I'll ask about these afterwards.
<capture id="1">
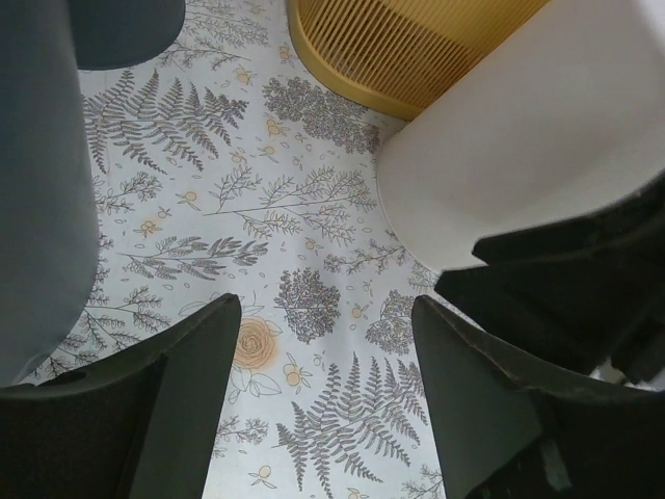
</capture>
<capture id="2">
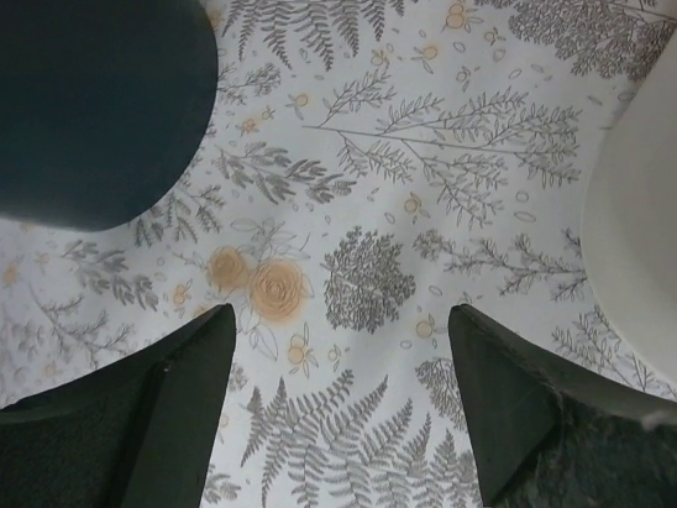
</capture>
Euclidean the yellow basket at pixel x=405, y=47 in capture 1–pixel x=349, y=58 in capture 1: 5.6 cm
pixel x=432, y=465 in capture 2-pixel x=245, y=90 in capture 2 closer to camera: pixel x=432, y=465 in capture 2
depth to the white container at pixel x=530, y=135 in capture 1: 27.9 cm
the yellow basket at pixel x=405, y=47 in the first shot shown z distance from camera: 38.2 cm
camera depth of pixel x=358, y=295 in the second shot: 29.0 cm
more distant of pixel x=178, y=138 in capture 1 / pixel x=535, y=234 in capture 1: pixel x=178, y=138 in capture 1
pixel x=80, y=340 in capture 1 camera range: 26.2 cm
